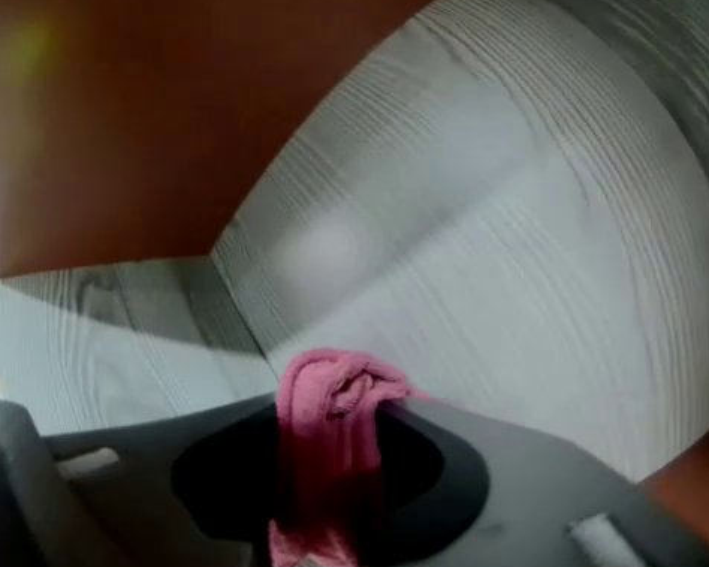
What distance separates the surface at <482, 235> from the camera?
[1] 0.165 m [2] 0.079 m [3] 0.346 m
[2]

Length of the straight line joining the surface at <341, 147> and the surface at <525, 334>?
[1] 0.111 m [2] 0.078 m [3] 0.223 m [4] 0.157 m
[1]

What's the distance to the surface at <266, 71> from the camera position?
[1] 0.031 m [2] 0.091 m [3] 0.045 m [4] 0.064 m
[4]

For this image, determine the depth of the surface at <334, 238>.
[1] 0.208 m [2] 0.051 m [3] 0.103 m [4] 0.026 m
[3]

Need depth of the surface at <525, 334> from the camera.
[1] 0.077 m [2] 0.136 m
[1]

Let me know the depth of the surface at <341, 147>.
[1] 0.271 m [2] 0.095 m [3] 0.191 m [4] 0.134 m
[2]

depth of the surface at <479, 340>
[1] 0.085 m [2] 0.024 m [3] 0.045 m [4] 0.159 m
[1]

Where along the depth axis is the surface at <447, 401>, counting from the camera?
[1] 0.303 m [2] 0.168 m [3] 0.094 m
[3]

